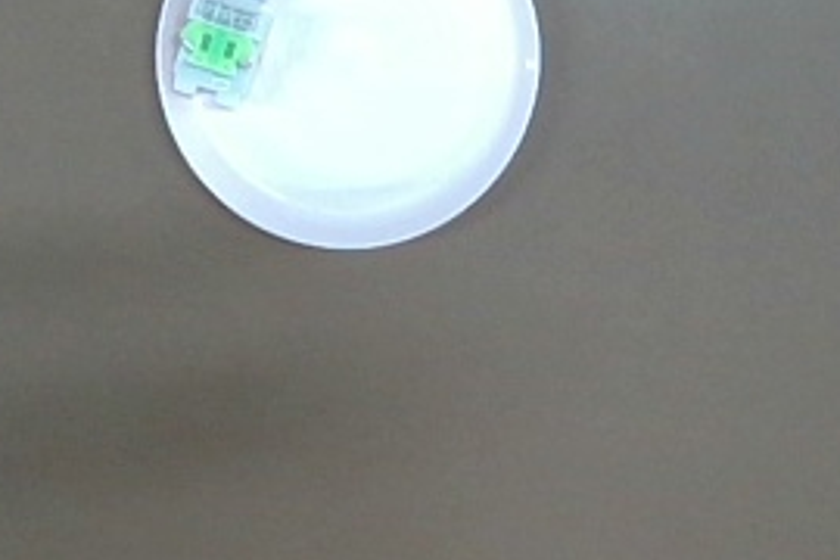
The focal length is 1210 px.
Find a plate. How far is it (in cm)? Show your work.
Pixel: (390, 104)
Edge pixels: (157, 56), (539, 56)
Apparent size = 539 − 157 = 382 px
True size ≈ 18.4 cm
Depth = focal length × true size / apparent size = 1210 × 18.4 / 382 = 58.3 cm
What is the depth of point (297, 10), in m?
0.587
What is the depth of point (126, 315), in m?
0.611
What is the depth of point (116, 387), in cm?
61.4
